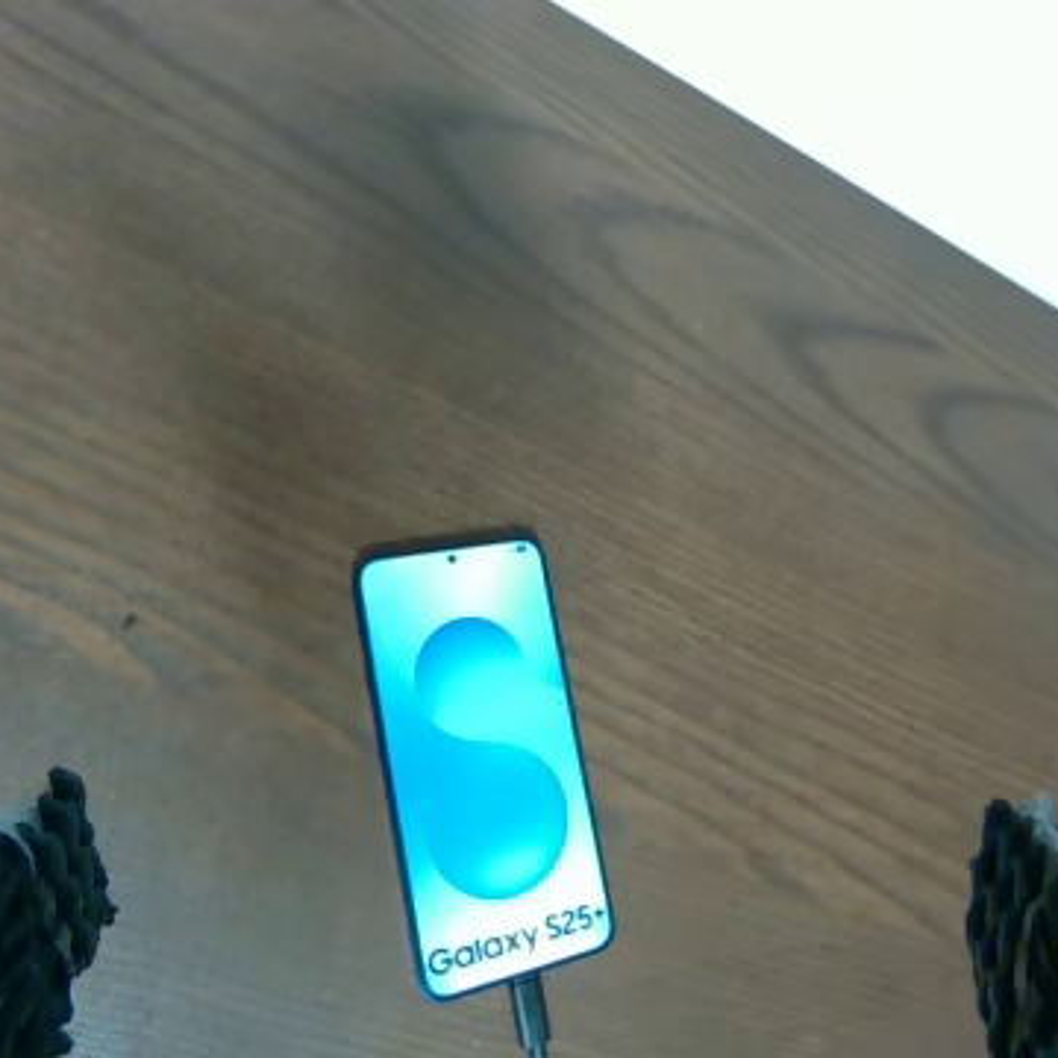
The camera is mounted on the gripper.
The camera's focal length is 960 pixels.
Prompt: Is the phone's width under 12 centimeters? Yes or no?
Response: yes

